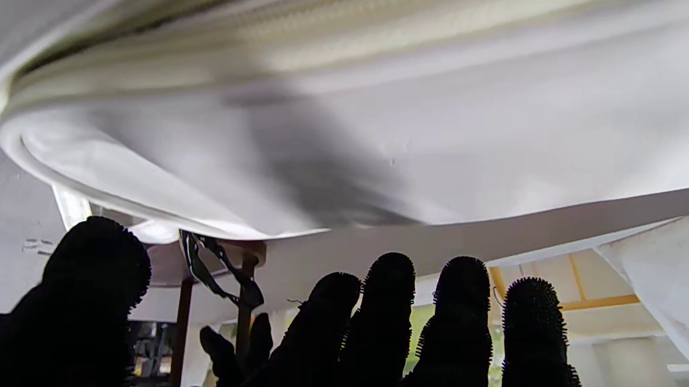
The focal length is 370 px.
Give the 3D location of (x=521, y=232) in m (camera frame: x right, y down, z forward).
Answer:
(0.205, 0.045, 0.426)

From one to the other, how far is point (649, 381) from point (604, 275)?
5.25 inches

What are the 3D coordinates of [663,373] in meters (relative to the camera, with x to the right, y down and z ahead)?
(0.389, 0.219, 0.441)

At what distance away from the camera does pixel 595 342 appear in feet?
1.621

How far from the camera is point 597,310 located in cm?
49.6

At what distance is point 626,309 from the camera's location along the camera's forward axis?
18.68 inches

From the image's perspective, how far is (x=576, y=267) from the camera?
1.709ft

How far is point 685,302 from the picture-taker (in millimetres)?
423

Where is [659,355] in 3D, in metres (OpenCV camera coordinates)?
(0.387, 0.200, 0.446)

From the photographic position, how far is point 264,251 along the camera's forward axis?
0.437 m

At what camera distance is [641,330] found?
46.1 cm

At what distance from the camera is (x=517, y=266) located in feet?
1.908

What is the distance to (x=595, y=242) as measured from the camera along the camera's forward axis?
1.597 ft

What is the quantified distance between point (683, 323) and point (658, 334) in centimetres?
3.4
